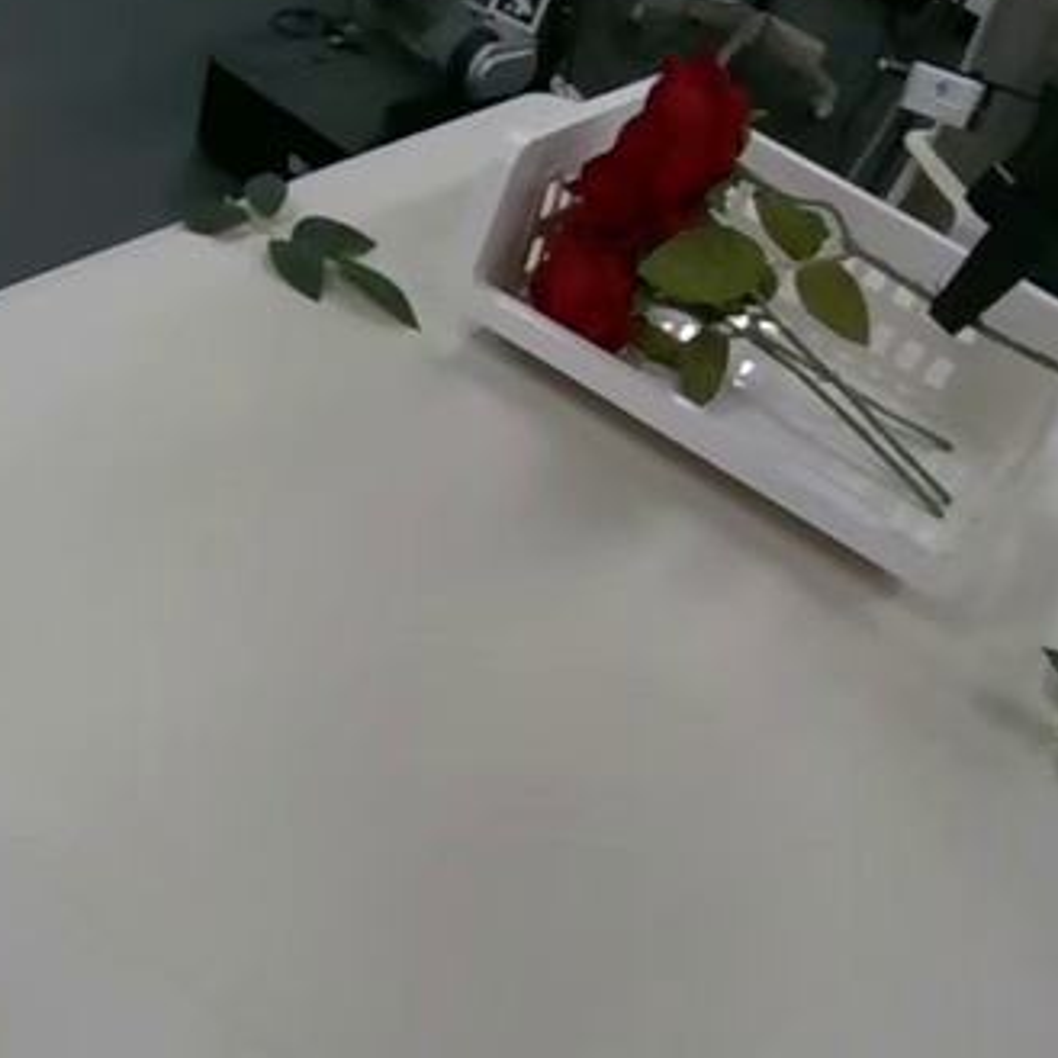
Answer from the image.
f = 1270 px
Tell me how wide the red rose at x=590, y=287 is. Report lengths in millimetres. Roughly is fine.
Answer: 61
